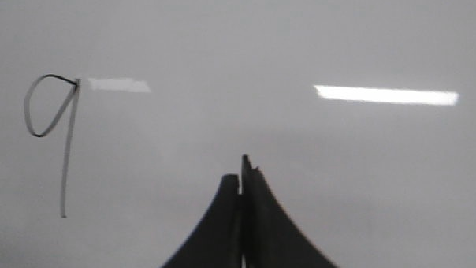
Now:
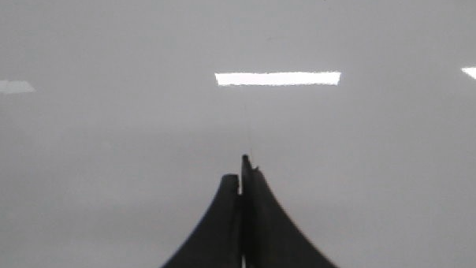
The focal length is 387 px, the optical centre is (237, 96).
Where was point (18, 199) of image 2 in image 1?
[161, 240]
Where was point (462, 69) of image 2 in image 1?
out of view
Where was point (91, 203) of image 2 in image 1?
hidden
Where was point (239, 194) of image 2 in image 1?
on the gripper
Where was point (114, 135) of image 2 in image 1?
hidden
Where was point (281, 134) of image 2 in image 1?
[410, 218]
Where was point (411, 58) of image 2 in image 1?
out of view
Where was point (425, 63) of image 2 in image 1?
out of view
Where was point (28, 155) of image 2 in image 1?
[172, 203]
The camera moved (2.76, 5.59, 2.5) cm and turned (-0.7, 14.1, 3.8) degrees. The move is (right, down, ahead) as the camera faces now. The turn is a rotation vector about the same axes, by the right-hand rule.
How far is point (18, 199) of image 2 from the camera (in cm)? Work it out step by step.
In image 1: (161, 240)
Lens distortion: small
Corrected for the turn = (161, 240) rotated by (0.7, -14.1, -3.8) degrees = (66, 254)
Parallax in y = 254 - 199 = 55 px
Pixels from centre = 254 - 96 = 158 px
Depth = (focal length * move down - pixels from centre * move ahead) / parallax = (387 * 5.59 - 158 * 2.5) / 55 = (2163.33 - 395) / 55 = 1768.33 / 55 = 32.2 cm
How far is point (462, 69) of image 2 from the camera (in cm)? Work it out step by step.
In image 1: out of view, so can't triangulate
Estimated depth ≈ 31.1 cm
